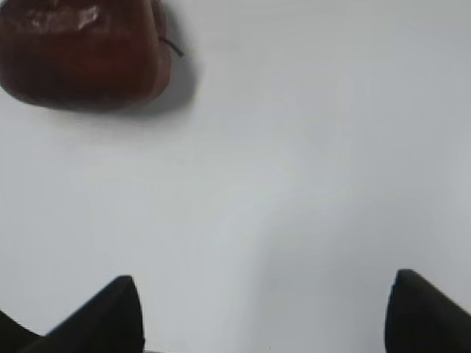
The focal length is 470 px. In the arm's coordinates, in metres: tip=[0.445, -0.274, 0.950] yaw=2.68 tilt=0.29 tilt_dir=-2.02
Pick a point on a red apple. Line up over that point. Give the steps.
Red apple: pixel (76, 49)
Going straight down, the gripper lands at: (263, 219)
Gap right in the picture: about -0.078 m
Gap up in the picture: about 0.083 m
Picture right, in the arm's axes = (cos(yaw), sin(yaw)) = (cos(2.68), sin(2.68)) = (-0.895, 0.445)
Picture up, in the arm's axes = (-sin(yaw), cos(yaw)) = (-0.445, -0.895)
Move = gap right * picture right + gap up * picture up = -0.078 * (-0.895, 0.445) + 0.083 * (-0.445, -0.895) = (0.033, -0.109) m
Goal = tip + move = (0.445, -0.274) + (0.033, -0.109) = (0.478, -0.383) m
Distance to move = sqrt(0.033^2 + (-0.109)^2) = 0.114 m
Lined up before moving (within 0.02 m)? 0.114 >= 0.02, so no
